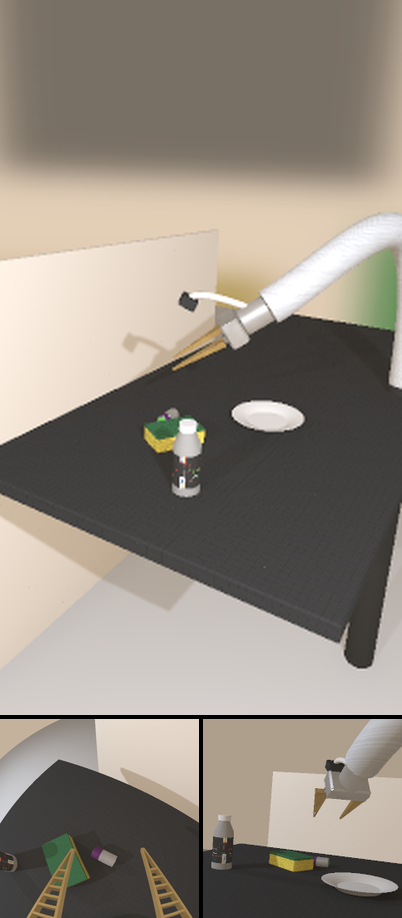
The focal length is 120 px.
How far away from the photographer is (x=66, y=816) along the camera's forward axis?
0.990 ft

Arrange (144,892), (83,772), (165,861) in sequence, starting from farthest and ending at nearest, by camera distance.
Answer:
(83,772) > (165,861) > (144,892)

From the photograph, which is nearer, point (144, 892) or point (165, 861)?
point (144, 892)

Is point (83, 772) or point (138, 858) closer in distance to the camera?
point (138, 858)

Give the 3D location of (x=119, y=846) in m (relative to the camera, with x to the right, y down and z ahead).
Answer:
(0.047, 0.064, 0.258)

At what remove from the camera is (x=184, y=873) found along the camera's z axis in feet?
0.68

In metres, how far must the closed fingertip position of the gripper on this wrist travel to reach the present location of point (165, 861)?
0.19

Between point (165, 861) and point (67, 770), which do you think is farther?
point (67, 770)

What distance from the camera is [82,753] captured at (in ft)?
6.37

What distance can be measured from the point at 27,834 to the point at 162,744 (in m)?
0.62

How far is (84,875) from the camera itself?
20.3 centimetres

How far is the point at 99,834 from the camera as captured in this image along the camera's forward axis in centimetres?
27.3

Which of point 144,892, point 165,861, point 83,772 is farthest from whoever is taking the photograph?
point 83,772

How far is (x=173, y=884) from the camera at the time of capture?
0.660 feet

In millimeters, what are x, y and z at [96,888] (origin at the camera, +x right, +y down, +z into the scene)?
(-9, 152, 219)

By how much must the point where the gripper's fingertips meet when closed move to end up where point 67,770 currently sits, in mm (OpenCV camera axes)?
(-129, -210, 267)

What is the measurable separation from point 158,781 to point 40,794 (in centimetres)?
58.6

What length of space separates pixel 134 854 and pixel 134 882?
0.07m

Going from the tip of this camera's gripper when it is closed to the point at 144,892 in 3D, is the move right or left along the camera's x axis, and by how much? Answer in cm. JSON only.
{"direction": "right", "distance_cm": 8.8}

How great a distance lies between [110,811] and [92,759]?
1826 millimetres

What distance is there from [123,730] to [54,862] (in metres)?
0.59

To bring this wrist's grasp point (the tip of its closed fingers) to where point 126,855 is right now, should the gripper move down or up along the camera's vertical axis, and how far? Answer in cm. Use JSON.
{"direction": "down", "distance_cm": 5.0}

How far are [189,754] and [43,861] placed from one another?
65.2 cm

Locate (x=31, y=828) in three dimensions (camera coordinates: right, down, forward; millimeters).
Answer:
(-197, 29, 294)

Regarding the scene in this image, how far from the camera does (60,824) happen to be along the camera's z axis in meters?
0.29

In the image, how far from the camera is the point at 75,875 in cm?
20.4

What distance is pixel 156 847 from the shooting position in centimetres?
24.7
